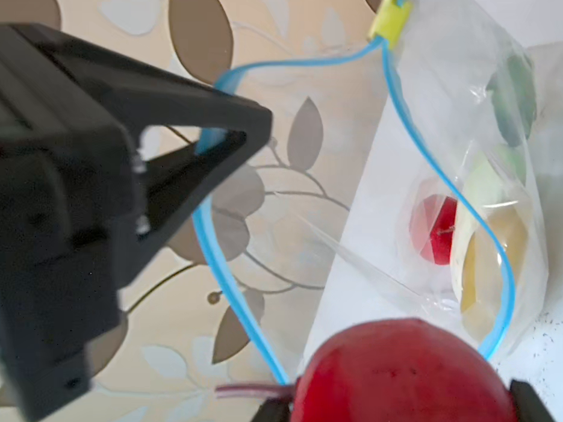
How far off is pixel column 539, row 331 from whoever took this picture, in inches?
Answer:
10.5 inches.
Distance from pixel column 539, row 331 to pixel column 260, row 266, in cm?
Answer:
46.6 centimetres.
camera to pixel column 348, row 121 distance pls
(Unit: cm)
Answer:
69.1 centimetres.
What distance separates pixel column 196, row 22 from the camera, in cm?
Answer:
61.0 centimetres.
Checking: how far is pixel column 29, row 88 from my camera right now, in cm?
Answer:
11.1 centimetres.
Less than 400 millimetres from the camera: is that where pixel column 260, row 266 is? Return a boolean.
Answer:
False
